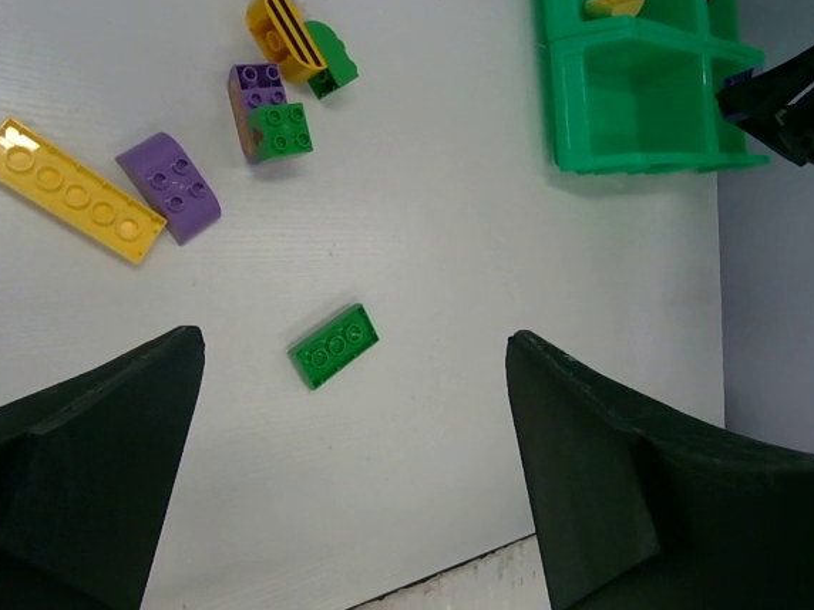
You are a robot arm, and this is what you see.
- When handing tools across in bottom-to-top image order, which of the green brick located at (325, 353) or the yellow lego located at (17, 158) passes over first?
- The green brick
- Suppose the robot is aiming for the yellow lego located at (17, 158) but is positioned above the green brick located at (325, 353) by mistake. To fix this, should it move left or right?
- Left
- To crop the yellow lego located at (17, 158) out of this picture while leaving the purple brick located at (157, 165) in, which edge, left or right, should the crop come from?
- Left
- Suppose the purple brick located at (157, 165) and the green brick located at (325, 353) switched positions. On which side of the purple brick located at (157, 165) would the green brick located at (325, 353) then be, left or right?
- Left
